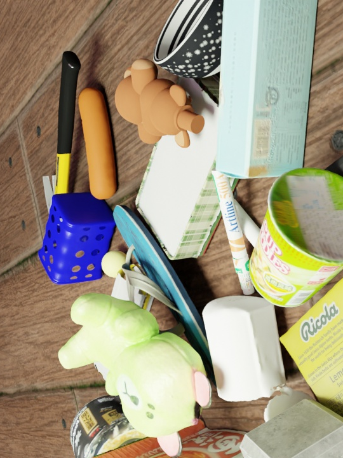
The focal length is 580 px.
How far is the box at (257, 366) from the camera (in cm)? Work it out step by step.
Endpoints: (222, 297), (271, 419)
Real size ≈ 13.5 cm
Size in pixels = √((271 − 222)² + (419 − 297)²) = 131 px
Depth = focal length × real size / size in pixels = 580 × 13.5 / 131 = 59.8 cm
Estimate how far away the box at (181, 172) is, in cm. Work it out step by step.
Endpoints: (214, 101), (164, 251)
Real size ≈ 18.3 cm
Size in pixels = √((214 − 164)² + (251 − 101)²) = 158 px
Depth = focal length × real size / size in pixels = 580 × 18.3 / 158 = 67.2 cm
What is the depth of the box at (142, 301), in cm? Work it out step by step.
Endpoints: (133, 263), (105, 378)
Real size ≈ 17.6 cm
Size in pixels = √((133 − 105)² + (378 − 263)²) = 118 px
Depth = focal length × real size / size in pixels = 580 × 17.6 / 118 = 86.5 cm
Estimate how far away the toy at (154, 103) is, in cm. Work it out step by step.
Endpoints: (126, 70), (199, 133)
Real size ≈ 10.3 cm
Size in pixels = √((199 − 126)² + (133 − 70)²) = 96 px
Depth = focal length × real size / size in pixels = 580 × 10.3 / 96 = 62.2 cm
